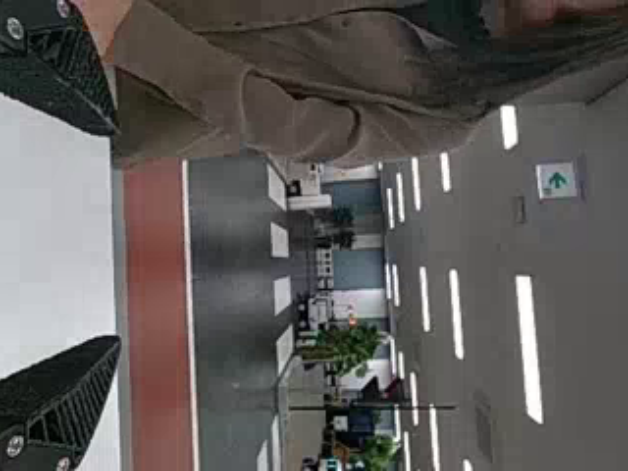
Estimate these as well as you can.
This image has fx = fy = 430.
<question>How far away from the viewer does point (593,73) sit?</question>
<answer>Around 2.36 m</answer>
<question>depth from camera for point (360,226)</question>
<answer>Around 10.60 m</answer>
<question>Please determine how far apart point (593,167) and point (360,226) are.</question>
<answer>Around 7.85 m</answer>
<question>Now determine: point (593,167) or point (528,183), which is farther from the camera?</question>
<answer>Point (528,183)</answer>
